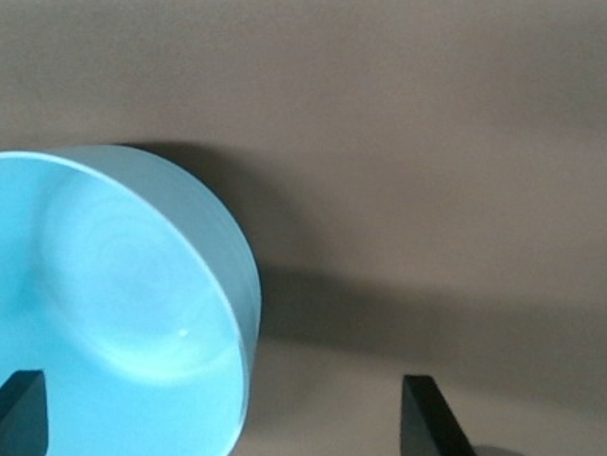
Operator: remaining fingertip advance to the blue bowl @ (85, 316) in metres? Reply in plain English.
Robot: 0.070 m forward.
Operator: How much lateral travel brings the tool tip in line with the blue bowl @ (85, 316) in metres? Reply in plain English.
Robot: Roughly 0.060 m left.
